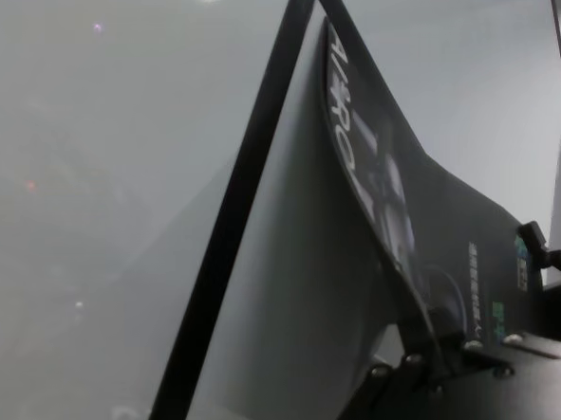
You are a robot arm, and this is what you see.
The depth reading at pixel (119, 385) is sixteen centimetres.
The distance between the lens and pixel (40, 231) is fourteen centimetres.
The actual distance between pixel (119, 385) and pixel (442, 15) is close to thirty-four centimetres.
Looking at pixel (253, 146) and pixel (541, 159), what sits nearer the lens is pixel (253, 146).
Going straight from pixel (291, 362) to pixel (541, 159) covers sixty-three centimetres.
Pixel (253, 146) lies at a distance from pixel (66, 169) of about eight centimetres.
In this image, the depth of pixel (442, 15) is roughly forty centimetres.
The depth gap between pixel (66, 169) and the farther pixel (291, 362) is eight centimetres.
